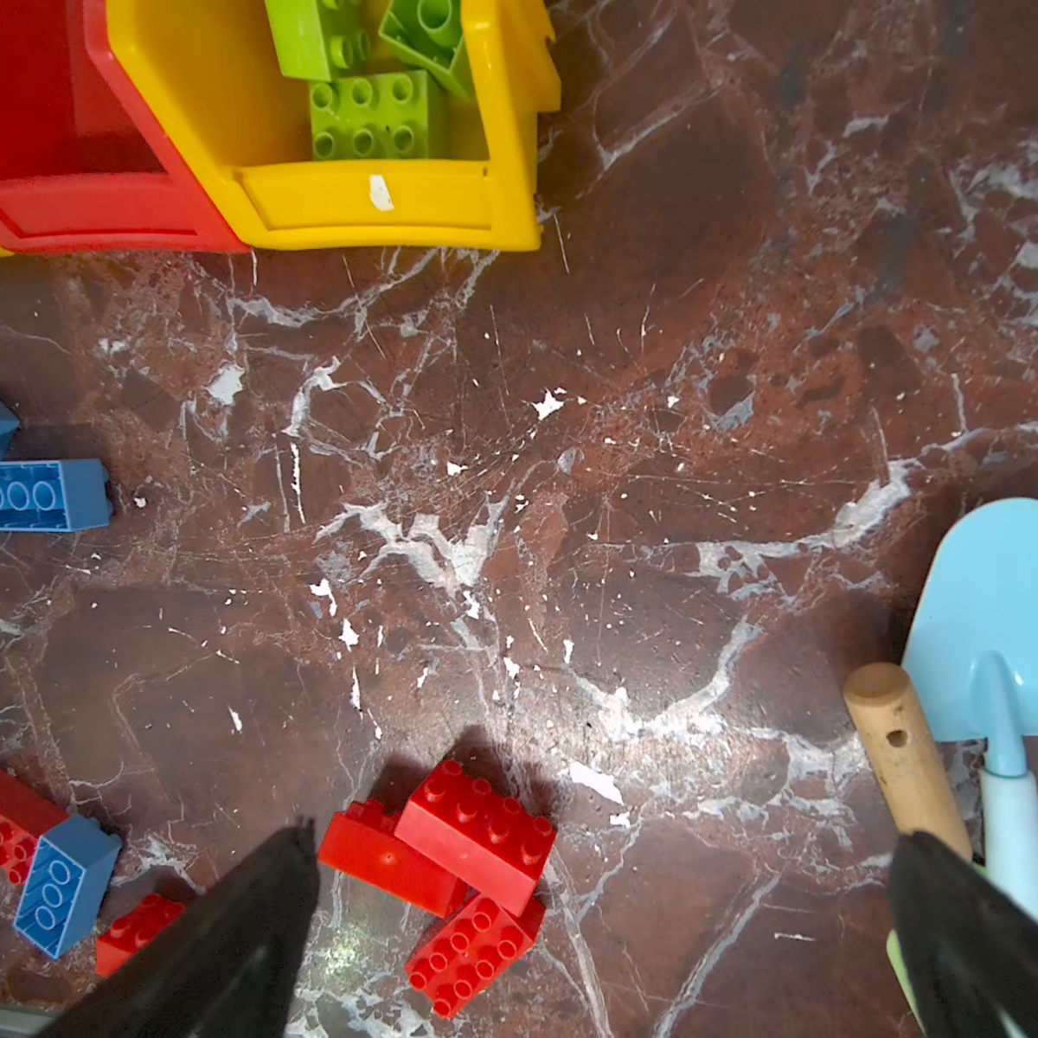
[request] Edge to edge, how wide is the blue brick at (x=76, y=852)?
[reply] roughly 1.6 in
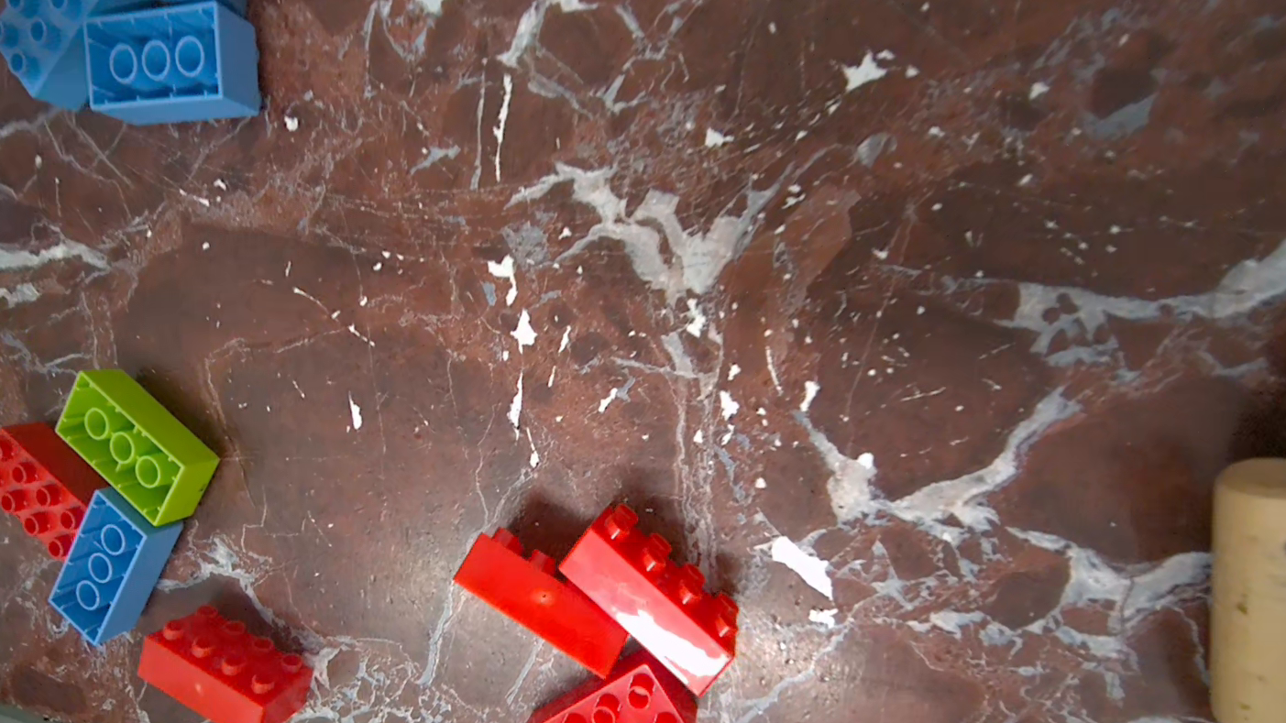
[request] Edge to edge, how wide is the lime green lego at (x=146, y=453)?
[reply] roughly 1.6 in
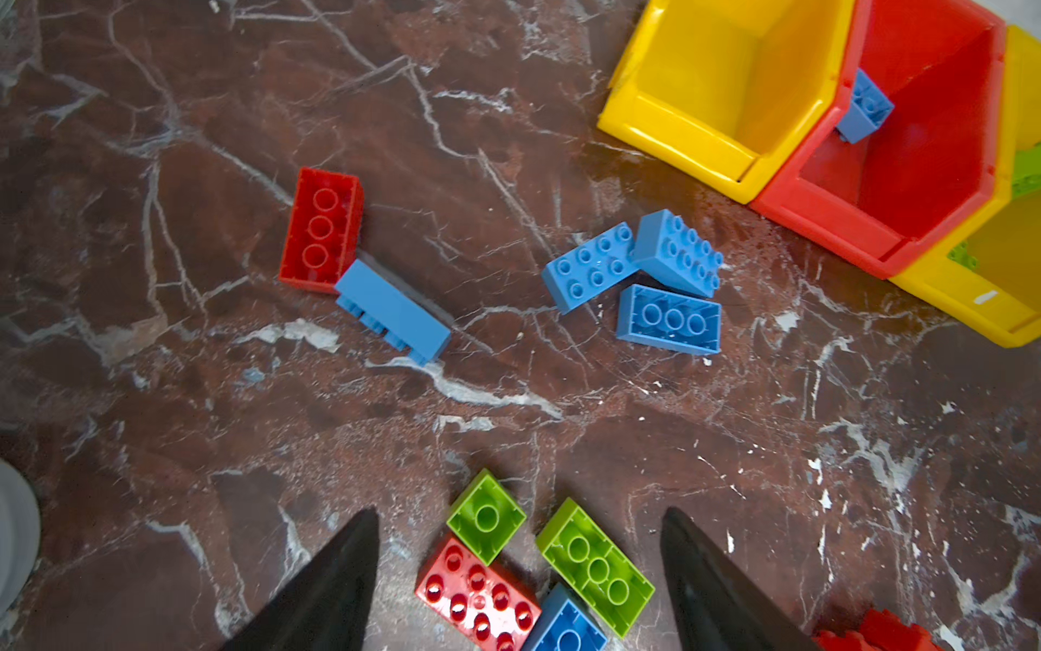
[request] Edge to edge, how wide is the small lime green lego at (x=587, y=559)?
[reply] roughly 1.3 in
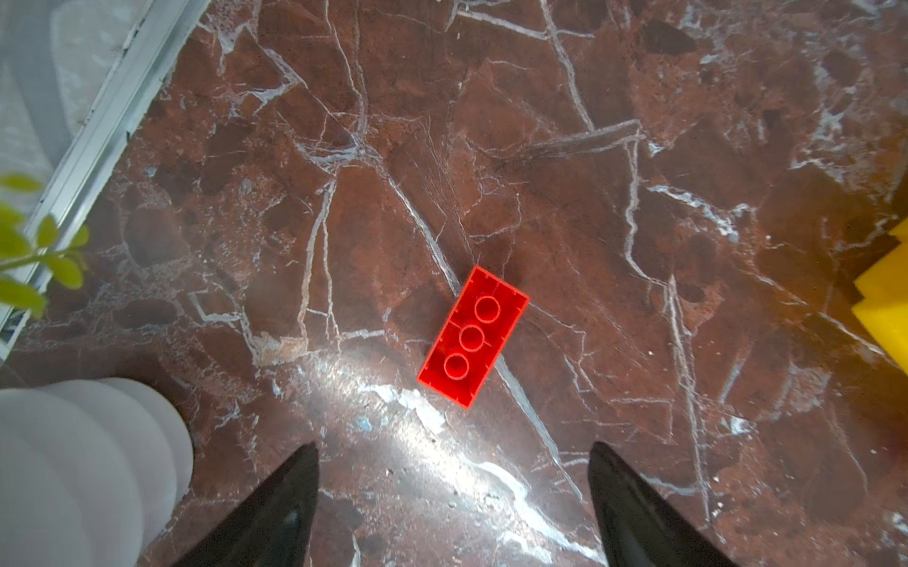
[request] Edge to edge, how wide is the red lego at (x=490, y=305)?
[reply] roughly 1.2 in
